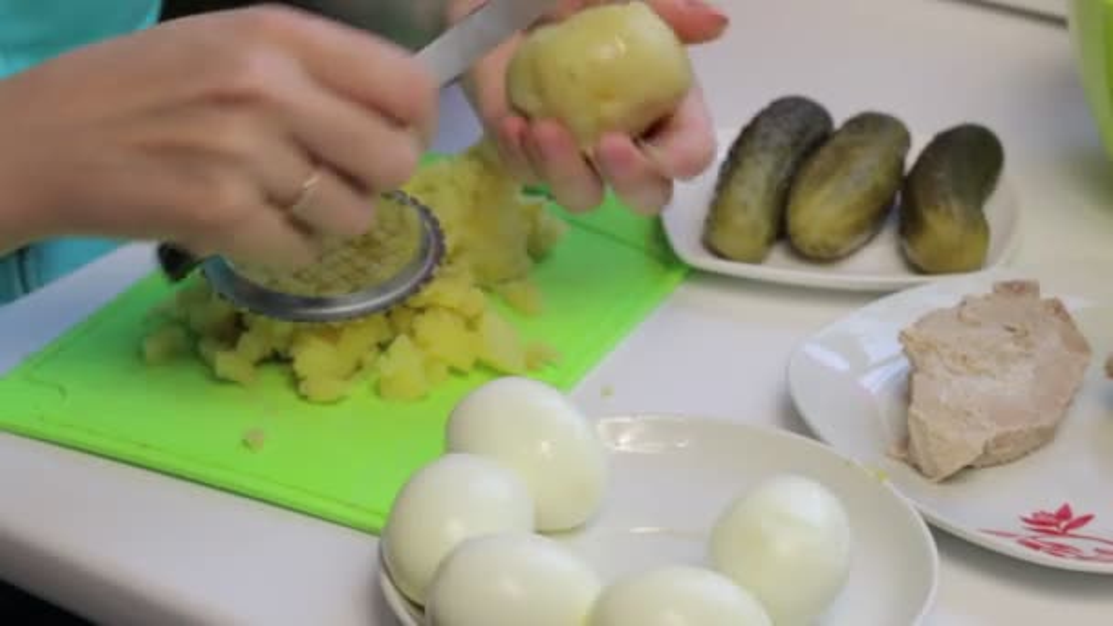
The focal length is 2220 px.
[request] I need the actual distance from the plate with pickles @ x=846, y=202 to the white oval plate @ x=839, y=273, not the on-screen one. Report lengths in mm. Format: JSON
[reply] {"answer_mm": 35}
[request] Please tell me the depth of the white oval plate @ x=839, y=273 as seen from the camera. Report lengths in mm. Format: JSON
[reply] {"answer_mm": 1022}
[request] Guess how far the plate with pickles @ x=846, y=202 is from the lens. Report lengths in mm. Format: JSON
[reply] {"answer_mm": 1031}
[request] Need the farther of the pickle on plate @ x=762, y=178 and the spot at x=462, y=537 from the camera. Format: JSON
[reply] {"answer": "pickle on plate @ x=762, y=178"}
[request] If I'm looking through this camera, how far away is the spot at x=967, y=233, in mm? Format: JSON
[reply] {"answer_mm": 1012}
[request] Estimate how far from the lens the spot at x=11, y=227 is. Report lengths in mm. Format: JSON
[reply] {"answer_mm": 880}
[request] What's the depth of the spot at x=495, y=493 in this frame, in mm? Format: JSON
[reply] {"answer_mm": 803}
